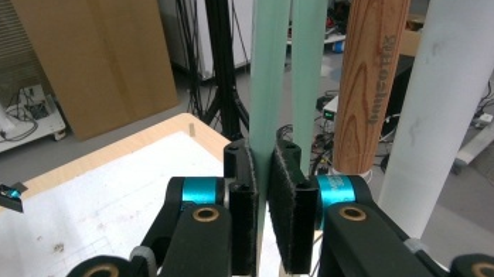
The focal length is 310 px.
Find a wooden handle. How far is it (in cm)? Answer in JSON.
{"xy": [370, 75], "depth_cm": 12.8}
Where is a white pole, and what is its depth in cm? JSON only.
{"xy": [455, 91], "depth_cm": 8.6}
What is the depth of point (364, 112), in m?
0.14
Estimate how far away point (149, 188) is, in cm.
61.3
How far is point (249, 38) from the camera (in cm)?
236.7
